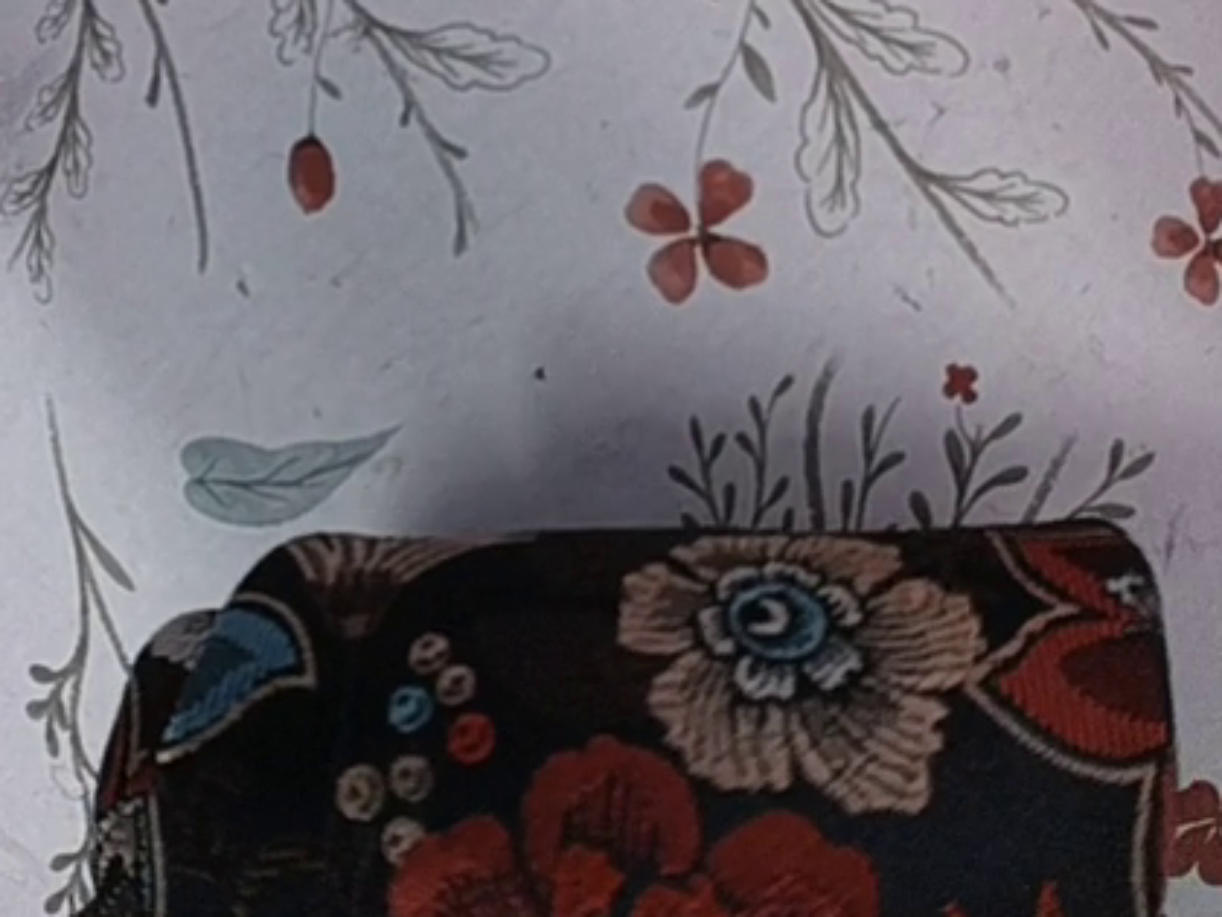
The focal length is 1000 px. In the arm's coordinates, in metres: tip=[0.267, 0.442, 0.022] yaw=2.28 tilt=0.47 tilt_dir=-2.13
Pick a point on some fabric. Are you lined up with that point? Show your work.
Fabric: at (571, 787)
Where the gripper would land: (615, 817)
Offset right in the picture ≈ 0.004 m
Offset up in the picture ≈ 0.027 m
Picture right, in the arm's axes = (cos(yaw), sin(yaw)) = (cos(2.28), sin(2.28)) = (-0.651, 0.759)
Picture up, in the arm's axes = (-sin(yaw), cos(yaw)) = (-0.759, -0.651)
Move = offset right × picture right + offset up × picture up = 0.004 × (-0.651, 0.759) + 0.027 × (-0.759, -0.651) = (-0.023, -0.015) m
Target = tip + move = (0.267, 0.442) + (-0.023, -0.015) = (0.244, 0.427) m
Distance to move = √((-0.023)² + (-0.015)²) = 0.027 m
Lined up (within 0.02 m)? 0.027 ≥ 0.02, so no
